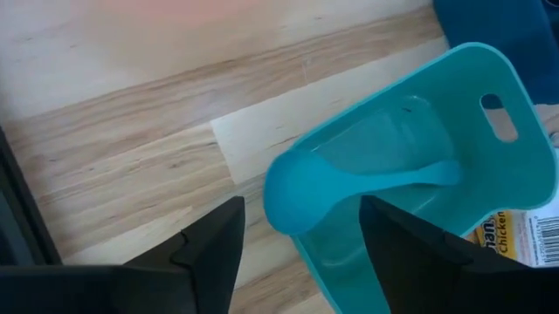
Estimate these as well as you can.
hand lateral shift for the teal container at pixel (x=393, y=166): right 2.8in
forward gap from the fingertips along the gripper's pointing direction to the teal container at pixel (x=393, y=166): 3.7in
